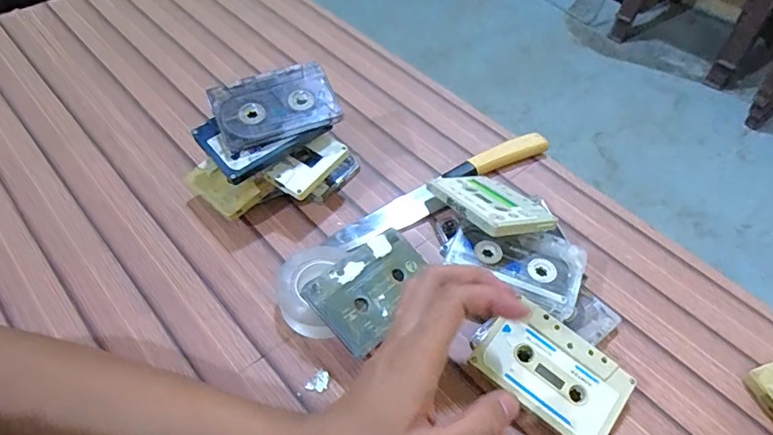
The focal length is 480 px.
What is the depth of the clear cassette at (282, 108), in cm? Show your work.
Opposite edges: (216, 122), (332, 89)
Physical size ≈ 10.1 cm
Apparent size = √((332 − 216)² + (122 − 89)²) = 121 px
Distance from the camera = focal length × physical size ÷ apparent size = 480 × 10.1 ÷ 121 = 40.1 cm
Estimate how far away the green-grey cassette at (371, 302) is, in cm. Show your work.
Opposite edges: (328, 328), (417, 252)
Physical size ≈ 8.7 cm
Apparent size = √((417 − 328)² + (328 − 252)²) = 117 px
Distance from the camera = focal length × physical size ÷ apparent size = 480 × 8.7 ÷ 117 = 35.7 cm
